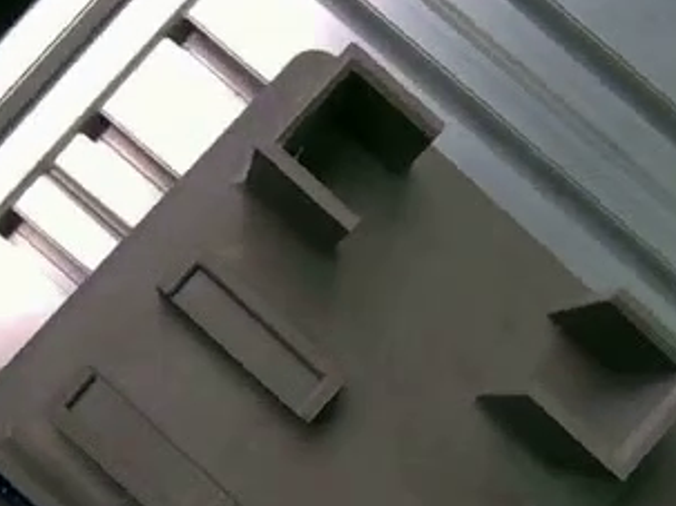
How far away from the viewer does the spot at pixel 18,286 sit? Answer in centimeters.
25.4
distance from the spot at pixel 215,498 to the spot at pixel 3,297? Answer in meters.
0.087
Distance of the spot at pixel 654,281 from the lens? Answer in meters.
0.288
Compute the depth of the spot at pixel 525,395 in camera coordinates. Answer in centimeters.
23.1
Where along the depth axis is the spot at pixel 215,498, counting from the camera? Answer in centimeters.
23.9
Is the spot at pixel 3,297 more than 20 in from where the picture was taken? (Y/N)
N
